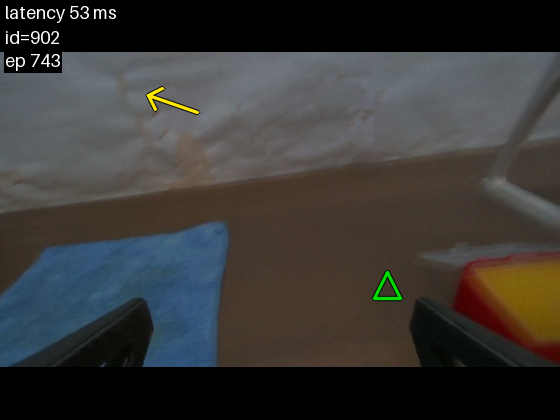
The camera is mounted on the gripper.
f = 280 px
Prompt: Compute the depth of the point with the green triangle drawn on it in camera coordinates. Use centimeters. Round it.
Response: 33 cm.

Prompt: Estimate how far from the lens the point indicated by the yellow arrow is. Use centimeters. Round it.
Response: 53 cm.

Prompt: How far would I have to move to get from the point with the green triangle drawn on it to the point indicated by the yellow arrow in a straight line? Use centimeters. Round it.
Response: 52 cm.

